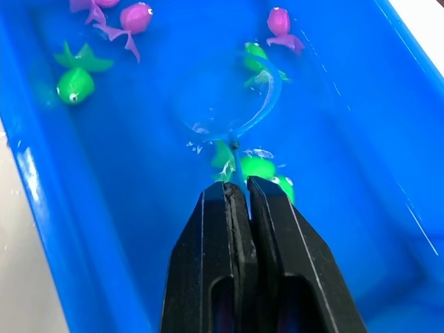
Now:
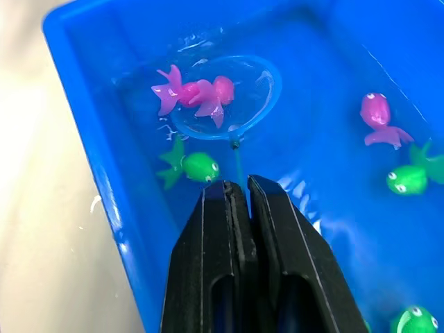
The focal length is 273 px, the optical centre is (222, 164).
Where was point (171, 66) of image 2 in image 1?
out of view
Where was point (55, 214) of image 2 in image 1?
out of view
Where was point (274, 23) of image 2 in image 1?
out of view
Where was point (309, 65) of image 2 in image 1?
[241, 17]
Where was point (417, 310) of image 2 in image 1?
hidden
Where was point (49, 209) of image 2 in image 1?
out of view
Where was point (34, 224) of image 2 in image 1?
out of view
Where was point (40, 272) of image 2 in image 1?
out of view
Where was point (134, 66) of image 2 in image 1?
out of view
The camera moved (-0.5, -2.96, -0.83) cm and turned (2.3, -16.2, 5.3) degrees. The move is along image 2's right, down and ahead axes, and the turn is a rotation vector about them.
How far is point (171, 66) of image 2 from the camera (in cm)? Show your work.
Match in image 1: out of view, so can't triangulate
Depth ≈ 19.1 cm
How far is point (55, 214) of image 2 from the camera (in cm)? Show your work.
Match in image 1: out of view, so can't triangulate
Depth ≈ 19.2 cm
